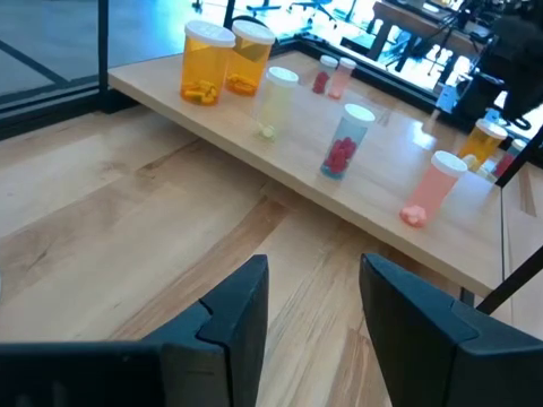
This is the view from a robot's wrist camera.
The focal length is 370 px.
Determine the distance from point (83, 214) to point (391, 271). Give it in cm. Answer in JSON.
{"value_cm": 24.9}
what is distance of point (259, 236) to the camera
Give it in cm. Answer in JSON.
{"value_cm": 30.6}
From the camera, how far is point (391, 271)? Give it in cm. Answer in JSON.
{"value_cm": 8.9}
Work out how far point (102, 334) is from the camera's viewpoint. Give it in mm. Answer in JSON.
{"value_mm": 208}
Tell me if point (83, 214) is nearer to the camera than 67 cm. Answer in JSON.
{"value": true}
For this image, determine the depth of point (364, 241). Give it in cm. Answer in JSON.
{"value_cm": 33.8}
